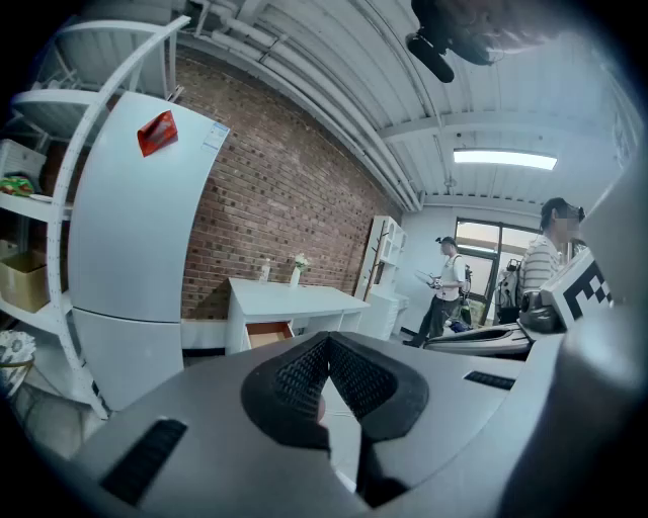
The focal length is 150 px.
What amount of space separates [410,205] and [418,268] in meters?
1.235

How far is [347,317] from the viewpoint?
1.447 m

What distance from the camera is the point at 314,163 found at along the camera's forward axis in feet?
4.693

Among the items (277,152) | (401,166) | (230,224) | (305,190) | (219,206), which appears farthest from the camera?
(401,166)

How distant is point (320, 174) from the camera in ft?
4.966

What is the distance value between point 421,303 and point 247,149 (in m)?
3.346

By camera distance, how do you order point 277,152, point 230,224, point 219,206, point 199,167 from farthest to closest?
point 277,152
point 230,224
point 219,206
point 199,167

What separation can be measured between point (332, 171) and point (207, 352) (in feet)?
7.165

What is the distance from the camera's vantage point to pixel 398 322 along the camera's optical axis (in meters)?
2.378

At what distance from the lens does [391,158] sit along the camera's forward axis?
63.38 inches

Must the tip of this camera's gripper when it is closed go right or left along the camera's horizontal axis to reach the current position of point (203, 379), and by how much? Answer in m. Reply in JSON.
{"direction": "left", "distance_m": 0.062}

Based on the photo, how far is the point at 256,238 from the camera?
1204 millimetres

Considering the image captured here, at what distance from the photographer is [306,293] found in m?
1.326

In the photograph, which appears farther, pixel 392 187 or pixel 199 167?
pixel 392 187

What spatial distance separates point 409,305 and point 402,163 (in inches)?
99.75

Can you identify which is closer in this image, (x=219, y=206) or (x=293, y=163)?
(x=219, y=206)

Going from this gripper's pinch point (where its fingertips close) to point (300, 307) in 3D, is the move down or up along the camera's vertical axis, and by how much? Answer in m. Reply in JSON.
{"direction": "down", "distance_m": 0.278}

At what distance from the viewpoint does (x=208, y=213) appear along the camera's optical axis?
3.003 ft

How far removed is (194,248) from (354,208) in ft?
5.966

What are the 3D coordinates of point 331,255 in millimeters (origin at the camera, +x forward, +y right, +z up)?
(1848, 79, 21)

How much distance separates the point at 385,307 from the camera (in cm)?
184.1

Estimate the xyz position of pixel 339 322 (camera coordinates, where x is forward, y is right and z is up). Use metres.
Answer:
(1.276, 0.128, -0.571)

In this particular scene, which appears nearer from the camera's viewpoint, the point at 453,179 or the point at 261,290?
the point at 261,290

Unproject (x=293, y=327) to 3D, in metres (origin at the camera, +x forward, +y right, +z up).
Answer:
(1.470, -0.327, -0.720)

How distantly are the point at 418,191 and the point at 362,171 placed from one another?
156.5 cm

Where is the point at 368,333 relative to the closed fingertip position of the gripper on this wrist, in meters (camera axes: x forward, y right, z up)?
(1.801, 0.574, -0.983)

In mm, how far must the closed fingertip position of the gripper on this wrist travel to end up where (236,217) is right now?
1227
